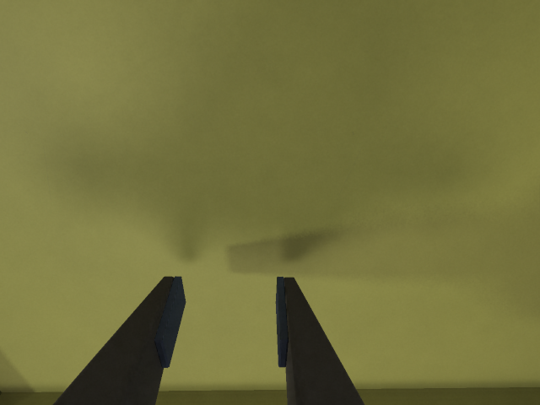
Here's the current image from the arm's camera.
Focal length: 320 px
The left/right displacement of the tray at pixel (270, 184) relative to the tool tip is 1.4cm right.
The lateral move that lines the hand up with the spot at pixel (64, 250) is 6.0cm left.
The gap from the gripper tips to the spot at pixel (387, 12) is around 9.1cm.
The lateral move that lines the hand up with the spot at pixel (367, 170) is 4.4cm right.
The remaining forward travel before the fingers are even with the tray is 1.2cm.
